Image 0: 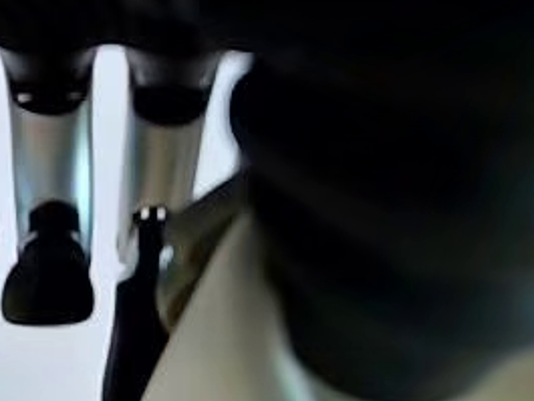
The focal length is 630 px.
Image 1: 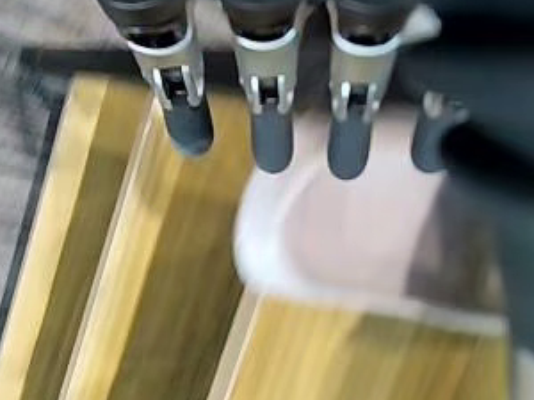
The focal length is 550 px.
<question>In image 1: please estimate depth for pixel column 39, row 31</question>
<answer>0.631 metres</answer>
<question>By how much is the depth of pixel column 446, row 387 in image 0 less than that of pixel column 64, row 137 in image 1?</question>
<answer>0.509 metres</answer>
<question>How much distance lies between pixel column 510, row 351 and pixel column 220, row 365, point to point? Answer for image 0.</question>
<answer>0.030 metres</answer>
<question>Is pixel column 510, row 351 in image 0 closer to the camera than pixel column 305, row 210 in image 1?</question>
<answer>yes</answer>
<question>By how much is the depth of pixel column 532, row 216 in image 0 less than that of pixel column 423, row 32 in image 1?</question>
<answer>0.046 metres</answer>
